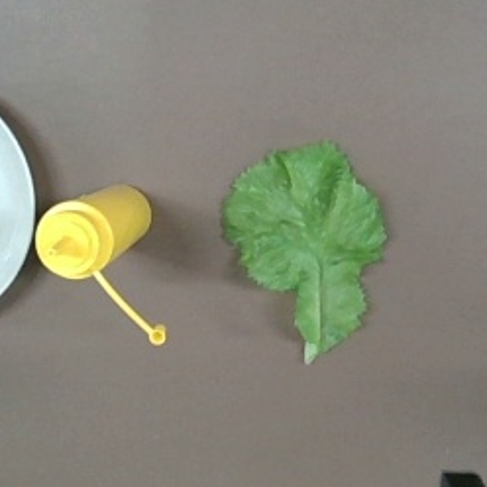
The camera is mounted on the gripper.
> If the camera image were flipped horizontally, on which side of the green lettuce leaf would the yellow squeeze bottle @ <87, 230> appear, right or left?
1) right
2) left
1)
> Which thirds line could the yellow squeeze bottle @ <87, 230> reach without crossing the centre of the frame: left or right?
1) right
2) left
2)
